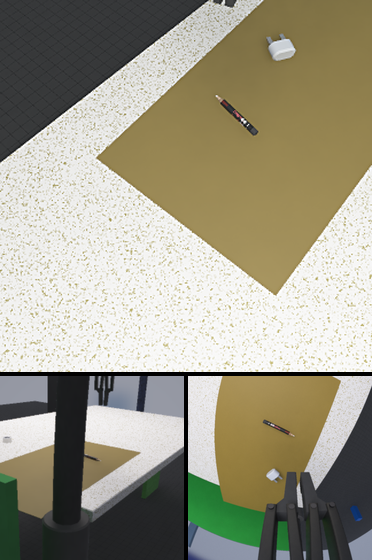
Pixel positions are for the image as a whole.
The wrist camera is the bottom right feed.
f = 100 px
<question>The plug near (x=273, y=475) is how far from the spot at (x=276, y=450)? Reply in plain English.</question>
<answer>About 0.075 m.</answer>
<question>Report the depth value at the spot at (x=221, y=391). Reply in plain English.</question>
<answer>0.200 m from the camera.</answer>
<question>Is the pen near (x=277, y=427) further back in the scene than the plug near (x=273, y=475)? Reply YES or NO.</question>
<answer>NO</answer>
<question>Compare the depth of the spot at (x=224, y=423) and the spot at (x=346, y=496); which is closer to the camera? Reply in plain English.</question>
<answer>It's the spot at (x=224, y=423).</answer>
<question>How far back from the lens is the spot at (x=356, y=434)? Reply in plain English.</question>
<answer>About 0.833 m.</answer>
